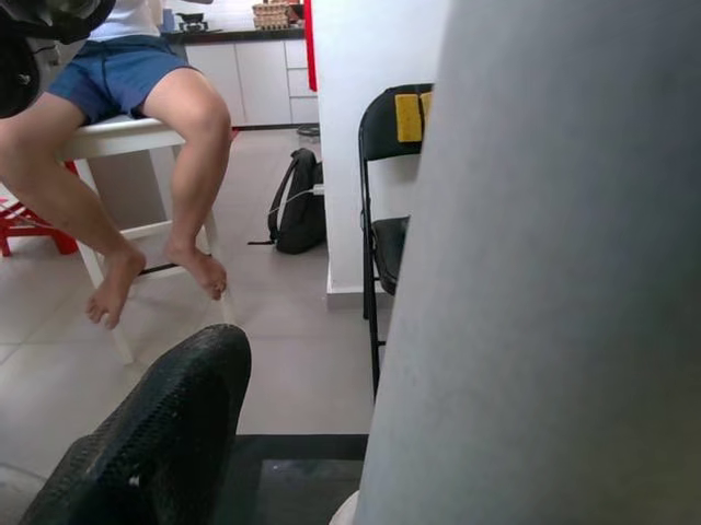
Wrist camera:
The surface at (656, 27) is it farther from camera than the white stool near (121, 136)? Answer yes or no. No
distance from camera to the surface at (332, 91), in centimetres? About 103.2 centimetres
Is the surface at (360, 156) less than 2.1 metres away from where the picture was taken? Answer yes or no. Yes
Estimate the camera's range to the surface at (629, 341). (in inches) About 2.8 inches
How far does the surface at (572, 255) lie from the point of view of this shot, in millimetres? About 72 millimetres
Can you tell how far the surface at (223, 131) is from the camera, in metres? About 0.929 metres
